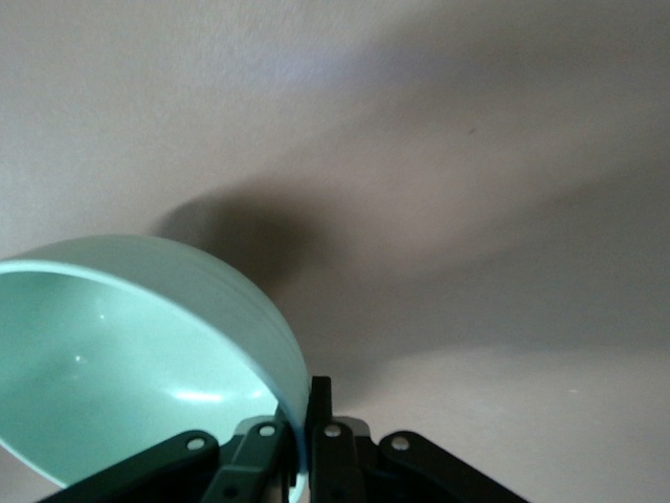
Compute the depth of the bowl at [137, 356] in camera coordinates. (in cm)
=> Around 18.0 centimetres.
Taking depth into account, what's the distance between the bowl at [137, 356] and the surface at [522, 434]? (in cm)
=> Around 18.8 centimetres.
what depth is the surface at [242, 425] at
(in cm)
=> Around 12.6 centimetres.
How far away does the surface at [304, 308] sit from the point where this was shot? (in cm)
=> Around 19.1 centimetres.
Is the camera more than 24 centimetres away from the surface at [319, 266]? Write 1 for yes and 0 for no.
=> 0
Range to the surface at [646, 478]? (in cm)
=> Around 19.6 centimetres.
